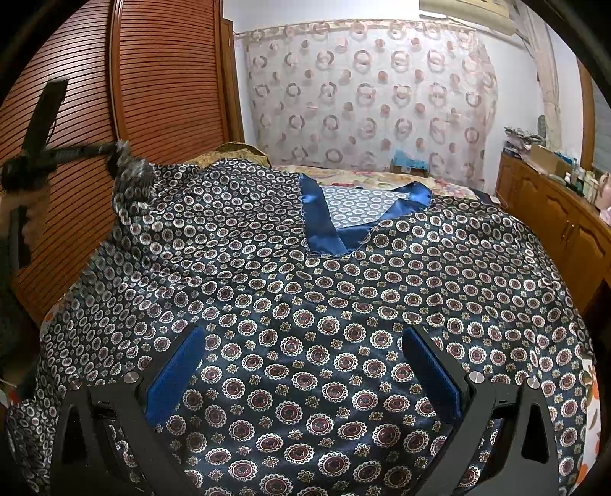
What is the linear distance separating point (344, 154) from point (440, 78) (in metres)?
1.189

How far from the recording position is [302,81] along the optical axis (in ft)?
5.614

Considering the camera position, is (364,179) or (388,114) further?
(388,114)

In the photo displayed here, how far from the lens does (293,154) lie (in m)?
2.175

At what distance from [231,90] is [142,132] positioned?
2.408ft

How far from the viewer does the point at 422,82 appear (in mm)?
1364

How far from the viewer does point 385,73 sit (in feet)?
4.726

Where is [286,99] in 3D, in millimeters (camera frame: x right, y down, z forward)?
(-162, -1522, 1863)

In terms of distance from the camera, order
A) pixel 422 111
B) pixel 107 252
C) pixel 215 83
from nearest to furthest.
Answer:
pixel 107 252
pixel 215 83
pixel 422 111

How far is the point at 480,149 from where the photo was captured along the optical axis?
1443 mm

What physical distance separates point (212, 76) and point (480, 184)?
7.371 ft

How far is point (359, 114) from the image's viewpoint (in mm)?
1749

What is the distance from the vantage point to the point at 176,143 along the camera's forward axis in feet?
3.161

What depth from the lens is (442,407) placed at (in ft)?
0.209

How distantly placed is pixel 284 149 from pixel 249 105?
2.058 feet

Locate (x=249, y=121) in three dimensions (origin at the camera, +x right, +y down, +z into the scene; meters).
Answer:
(-0.553, -1.421, 2.085)

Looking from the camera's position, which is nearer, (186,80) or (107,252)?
(107,252)

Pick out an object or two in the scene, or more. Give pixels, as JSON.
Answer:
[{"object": "whole shirt", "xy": [306, 305]}]
